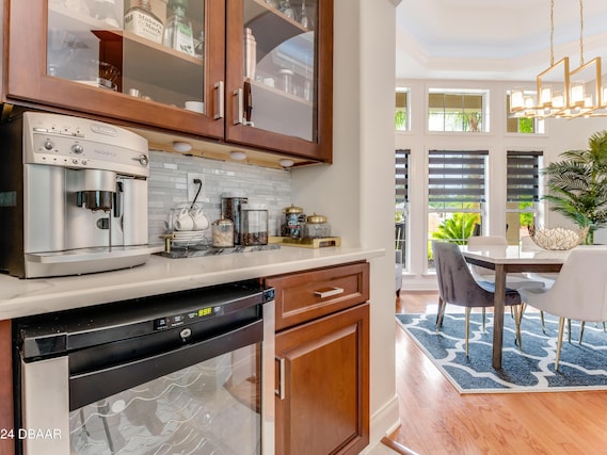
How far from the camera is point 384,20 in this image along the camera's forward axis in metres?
1.67

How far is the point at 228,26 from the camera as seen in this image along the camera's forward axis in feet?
3.96

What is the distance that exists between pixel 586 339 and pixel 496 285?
4.31 feet

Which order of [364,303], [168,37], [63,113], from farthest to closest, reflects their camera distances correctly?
1. [364,303]
2. [168,37]
3. [63,113]

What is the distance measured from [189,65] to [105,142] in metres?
0.48

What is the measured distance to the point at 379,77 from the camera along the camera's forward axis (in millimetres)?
1635

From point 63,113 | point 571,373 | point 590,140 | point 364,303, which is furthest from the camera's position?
point 590,140

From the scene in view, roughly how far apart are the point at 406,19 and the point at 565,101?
1.91m

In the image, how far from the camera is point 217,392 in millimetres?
893

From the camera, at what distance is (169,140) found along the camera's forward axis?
1239mm

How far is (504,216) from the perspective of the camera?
4.87 metres

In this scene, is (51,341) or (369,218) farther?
(369,218)

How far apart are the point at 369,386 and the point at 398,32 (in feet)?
12.9

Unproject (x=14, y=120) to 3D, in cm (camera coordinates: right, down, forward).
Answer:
(-66, -25, 80)

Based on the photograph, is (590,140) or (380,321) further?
(590,140)

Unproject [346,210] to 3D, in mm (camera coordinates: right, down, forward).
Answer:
(204, -80, 1576)

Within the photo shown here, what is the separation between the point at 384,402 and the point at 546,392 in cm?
114

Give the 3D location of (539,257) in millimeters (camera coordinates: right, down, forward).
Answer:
(1741, 221, 2397)

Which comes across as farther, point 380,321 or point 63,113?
point 380,321

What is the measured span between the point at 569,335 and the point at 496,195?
258cm

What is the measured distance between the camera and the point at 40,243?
0.78m

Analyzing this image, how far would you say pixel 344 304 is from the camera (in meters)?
1.26

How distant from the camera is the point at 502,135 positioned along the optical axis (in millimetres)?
4874
